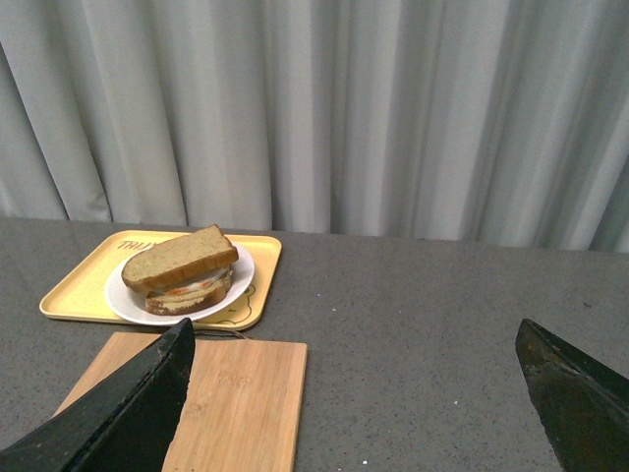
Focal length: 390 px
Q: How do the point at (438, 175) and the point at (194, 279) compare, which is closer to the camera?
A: the point at (194, 279)
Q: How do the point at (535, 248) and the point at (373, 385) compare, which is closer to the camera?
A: the point at (373, 385)
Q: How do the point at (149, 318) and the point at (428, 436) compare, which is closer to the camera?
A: the point at (428, 436)
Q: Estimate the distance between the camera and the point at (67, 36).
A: 60.1 cm
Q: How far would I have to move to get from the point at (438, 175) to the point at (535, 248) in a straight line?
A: 21.3 cm
